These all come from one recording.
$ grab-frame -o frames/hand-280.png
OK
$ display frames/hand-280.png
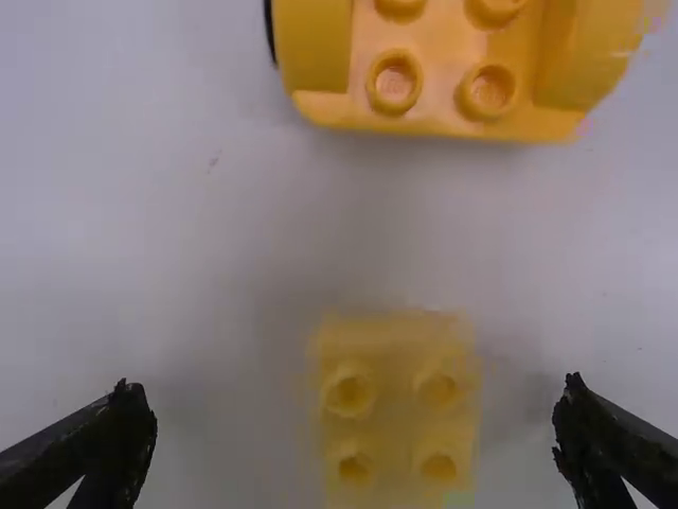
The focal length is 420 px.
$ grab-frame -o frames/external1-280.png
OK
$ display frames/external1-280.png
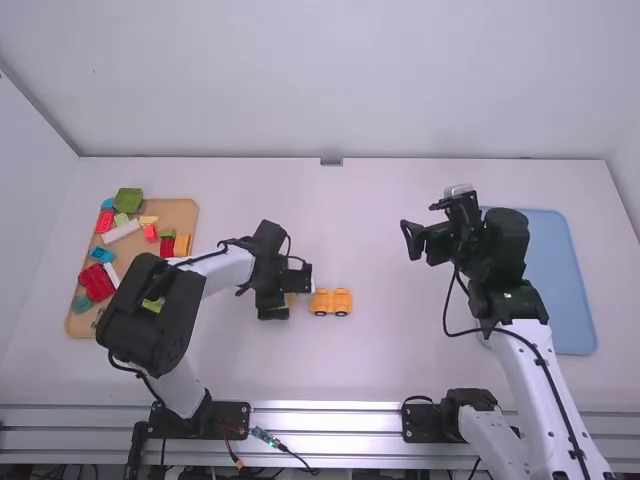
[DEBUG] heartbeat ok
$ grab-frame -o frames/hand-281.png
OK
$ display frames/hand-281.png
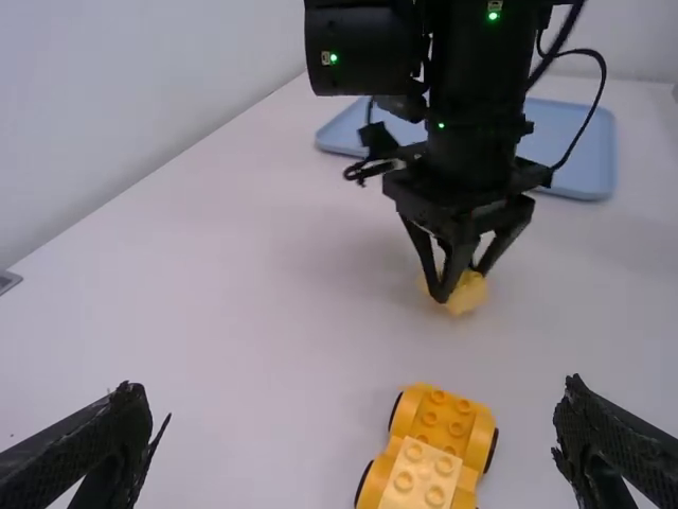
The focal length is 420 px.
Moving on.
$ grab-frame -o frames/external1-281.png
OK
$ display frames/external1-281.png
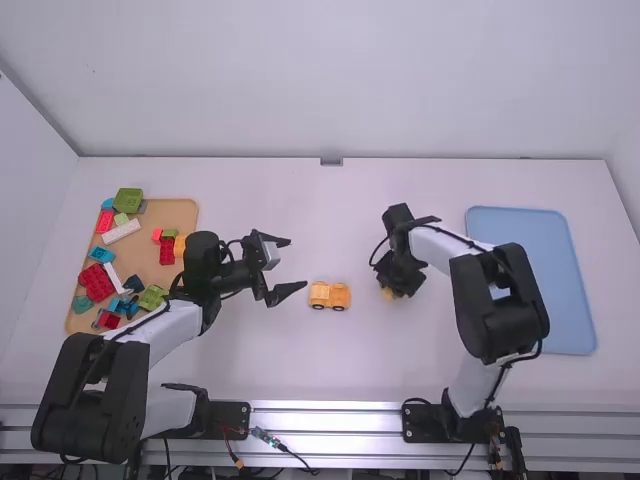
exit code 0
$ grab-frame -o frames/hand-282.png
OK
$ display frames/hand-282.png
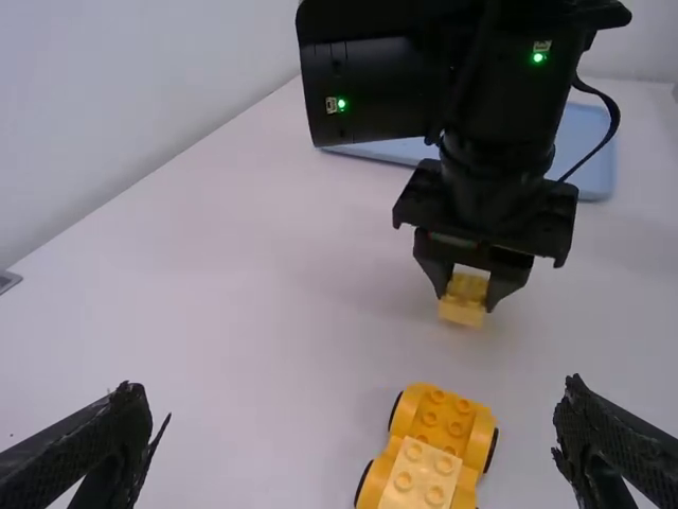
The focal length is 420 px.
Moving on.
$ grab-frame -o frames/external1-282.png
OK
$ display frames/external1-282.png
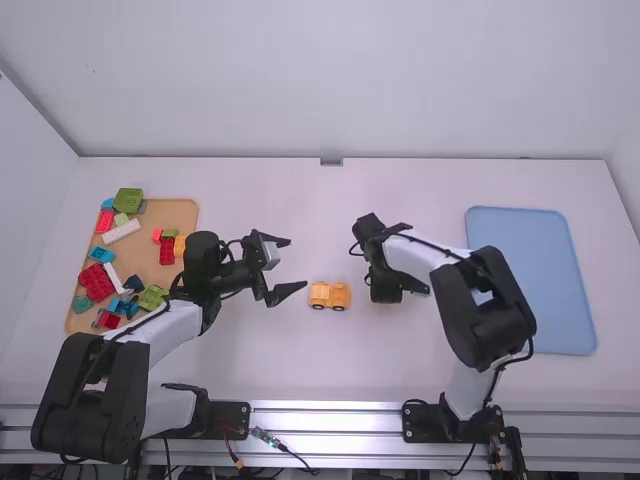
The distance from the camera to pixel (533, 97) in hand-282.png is 178 mm.
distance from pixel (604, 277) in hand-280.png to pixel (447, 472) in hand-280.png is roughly 58 mm
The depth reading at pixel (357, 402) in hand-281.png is 280 mm.
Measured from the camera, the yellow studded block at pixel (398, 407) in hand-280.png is 84 mm away.
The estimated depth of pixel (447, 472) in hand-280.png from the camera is 87 mm.
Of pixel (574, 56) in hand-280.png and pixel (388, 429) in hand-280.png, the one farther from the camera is pixel (388, 429) in hand-280.png.
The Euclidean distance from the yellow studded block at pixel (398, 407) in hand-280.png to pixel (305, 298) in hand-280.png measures 33 mm.
